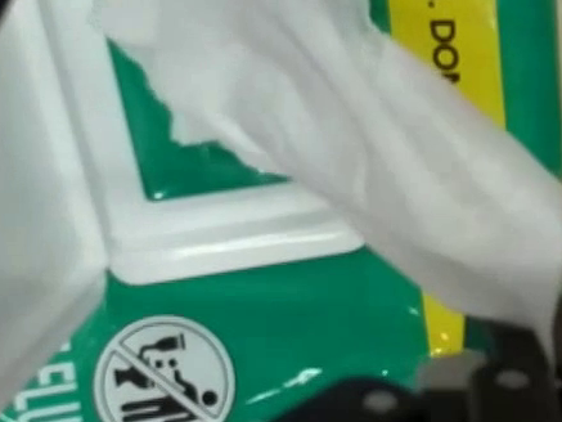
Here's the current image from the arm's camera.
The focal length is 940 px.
[request] Depth to the spot at (259, 95), please. Answer in millimetres. Format: JSON
[reply] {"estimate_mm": 163}
[request] I'm trying to figure out how much farther back the spot at (21, 52) is than the white wipe at pixel (363, 116). Any idea, in millimetres? Format: JSON
[reply] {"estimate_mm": 26}
[request] Can you measure the white wipe at pixel (363, 116) to the green wipes pack at pixel (309, 328), in millimetres? Format: JSON
[reply] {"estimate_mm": 66}
[request] Depth of the green wipes pack at pixel (309, 328) from the viewer, in millimetres? Format: JSON
[reply] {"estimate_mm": 210}
[request] Not the pixel distance, the real one: how far is the spot at (12, 34) from the spot at (327, 219), in millimetres? Format: JSON
[reply] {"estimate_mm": 72}
[request] Find the depth of the spot at (387, 345). Answer in millimetres. Format: JSON
[reply] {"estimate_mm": 213}
[request] Find the distance between the spot at (21, 52) and the spot at (259, 95). Answer in millimetres. Format: JSON
[reply] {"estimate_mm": 53}
